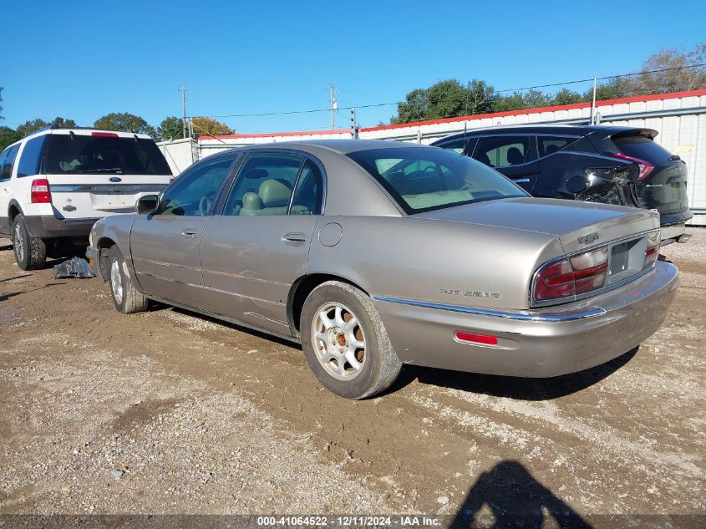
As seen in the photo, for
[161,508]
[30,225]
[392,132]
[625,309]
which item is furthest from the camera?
[392,132]

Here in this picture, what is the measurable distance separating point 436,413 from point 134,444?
1662 mm

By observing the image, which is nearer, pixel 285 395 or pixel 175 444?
pixel 175 444

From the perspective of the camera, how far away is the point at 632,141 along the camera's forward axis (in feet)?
20.1

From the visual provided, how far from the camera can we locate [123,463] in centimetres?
279

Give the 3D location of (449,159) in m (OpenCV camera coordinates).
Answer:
(0.69, -0.76, 4.06)

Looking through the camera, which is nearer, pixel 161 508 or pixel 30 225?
pixel 161 508

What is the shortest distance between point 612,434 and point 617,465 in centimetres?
31

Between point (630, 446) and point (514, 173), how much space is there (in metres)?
4.31

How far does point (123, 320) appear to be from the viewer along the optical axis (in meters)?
5.47

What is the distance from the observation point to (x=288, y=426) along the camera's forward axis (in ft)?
10.3

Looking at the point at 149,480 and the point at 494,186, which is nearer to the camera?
the point at 149,480

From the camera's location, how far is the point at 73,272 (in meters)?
7.64

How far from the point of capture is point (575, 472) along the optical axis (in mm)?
2598

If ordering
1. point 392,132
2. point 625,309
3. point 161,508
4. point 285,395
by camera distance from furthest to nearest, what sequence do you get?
1. point 392,132
2. point 285,395
3. point 625,309
4. point 161,508

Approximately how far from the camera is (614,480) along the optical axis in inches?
99.5

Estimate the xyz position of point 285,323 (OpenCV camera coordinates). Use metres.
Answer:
(-0.45, 0.39, 3.74)

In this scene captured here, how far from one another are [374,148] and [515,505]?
2401 mm

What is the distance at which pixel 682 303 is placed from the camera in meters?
5.45

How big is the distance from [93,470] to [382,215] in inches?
77.5

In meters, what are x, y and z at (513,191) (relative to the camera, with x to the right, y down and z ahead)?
(1.12, -0.51, 3.93)

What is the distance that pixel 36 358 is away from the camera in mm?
4387

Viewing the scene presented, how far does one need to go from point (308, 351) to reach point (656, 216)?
231 cm
